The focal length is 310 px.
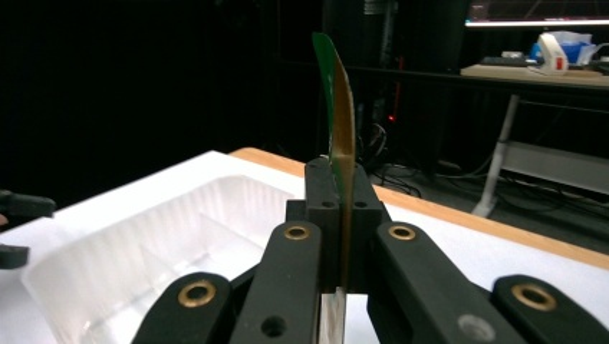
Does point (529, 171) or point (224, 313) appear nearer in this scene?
point (224, 313)

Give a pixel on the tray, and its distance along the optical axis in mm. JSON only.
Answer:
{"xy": [142, 251], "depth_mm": 336}

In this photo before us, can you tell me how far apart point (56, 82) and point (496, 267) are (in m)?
1.28

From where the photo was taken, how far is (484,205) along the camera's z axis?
159.9 centimetres

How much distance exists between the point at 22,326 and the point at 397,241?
1.389 ft

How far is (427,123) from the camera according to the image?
5.824ft

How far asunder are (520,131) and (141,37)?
1678 mm

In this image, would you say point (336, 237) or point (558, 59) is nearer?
point (336, 237)

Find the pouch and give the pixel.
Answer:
(338, 135)

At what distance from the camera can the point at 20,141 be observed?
971 millimetres

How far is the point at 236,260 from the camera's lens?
358mm

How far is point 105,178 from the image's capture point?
119.9 centimetres

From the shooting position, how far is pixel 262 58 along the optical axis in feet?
4.96

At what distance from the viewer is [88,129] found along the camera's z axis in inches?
43.89

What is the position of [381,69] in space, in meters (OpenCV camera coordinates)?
(0.287, -0.380, 1.156)

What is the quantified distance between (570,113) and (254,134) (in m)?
1.47

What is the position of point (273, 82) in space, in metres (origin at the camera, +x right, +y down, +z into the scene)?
(-0.154, -0.454, 1.582)

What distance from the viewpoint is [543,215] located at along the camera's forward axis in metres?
1.60

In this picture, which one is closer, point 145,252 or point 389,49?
point 145,252
